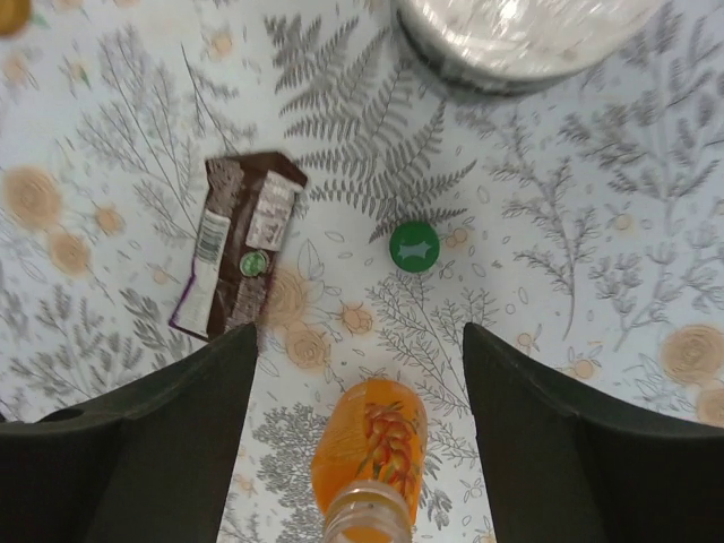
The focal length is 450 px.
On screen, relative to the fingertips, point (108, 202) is higher.
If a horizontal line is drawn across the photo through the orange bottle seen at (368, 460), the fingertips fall above it.
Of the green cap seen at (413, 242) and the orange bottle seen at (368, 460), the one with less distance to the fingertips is the orange bottle.
